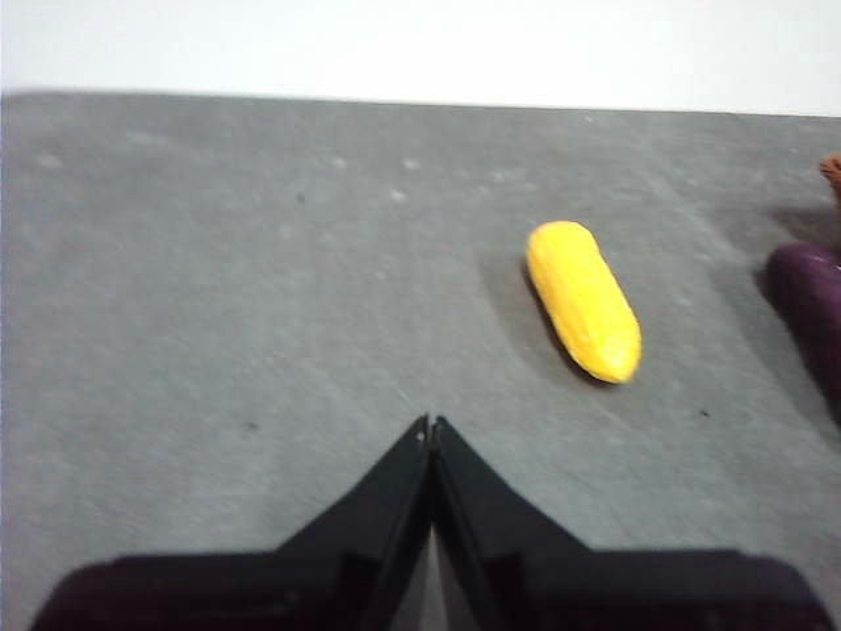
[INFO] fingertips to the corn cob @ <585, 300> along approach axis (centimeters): 18.3
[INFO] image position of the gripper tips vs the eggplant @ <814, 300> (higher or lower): lower
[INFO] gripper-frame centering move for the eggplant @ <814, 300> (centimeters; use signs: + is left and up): [-22.0, -4.0]
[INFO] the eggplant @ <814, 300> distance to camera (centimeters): 34.4
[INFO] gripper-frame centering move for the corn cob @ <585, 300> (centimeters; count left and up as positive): [-8.2, -3.1]
